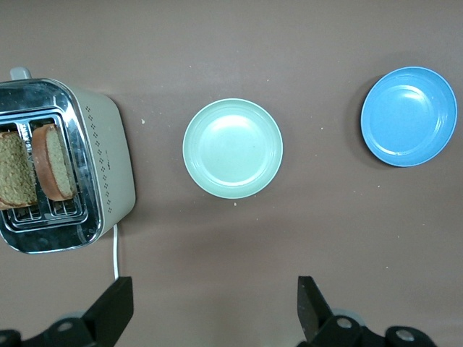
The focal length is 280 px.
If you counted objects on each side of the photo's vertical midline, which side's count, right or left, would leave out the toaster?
right
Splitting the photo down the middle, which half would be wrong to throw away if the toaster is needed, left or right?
left
